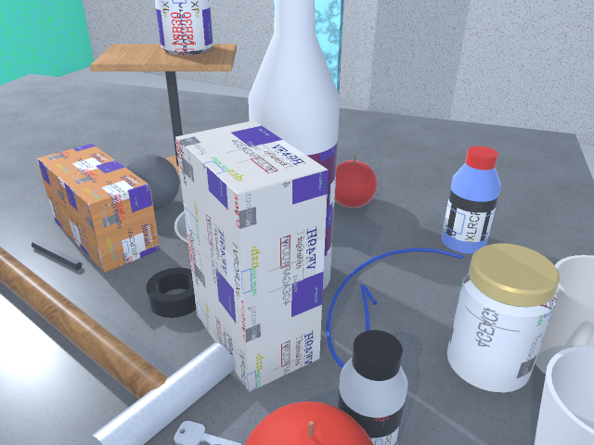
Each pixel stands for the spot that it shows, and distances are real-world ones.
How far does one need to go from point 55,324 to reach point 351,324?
25.6 cm

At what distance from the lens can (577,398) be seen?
344mm

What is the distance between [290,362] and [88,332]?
16.5 cm

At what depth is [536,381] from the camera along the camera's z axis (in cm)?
41.8

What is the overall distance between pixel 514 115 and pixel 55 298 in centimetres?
256.6

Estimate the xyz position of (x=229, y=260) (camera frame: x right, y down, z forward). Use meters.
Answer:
(-0.046, 0.026, 0.358)

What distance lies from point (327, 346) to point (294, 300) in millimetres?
85

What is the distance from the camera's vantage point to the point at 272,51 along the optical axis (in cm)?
40.2

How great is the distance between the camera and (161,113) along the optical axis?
0.922 m

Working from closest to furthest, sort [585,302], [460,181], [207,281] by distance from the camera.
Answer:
1. [207,281]
2. [585,302]
3. [460,181]

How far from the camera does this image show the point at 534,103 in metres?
2.528

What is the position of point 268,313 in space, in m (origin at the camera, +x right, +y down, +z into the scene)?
(-0.020, 0.066, 0.376)

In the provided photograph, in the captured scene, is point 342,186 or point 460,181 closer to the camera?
point 460,181

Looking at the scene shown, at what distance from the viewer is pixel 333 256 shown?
56.1 cm

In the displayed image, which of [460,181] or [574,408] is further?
[460,181]

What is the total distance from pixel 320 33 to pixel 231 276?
186.4cm

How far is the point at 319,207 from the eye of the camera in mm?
354

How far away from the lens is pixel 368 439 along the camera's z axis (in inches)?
11.80

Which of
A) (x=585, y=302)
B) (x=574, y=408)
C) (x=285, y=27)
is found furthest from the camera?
(x=585, y=302)

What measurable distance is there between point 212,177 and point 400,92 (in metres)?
2.603

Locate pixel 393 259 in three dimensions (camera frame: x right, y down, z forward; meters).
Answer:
(0.102, 0.039, 0.557)

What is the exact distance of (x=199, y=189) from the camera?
1.221 ft
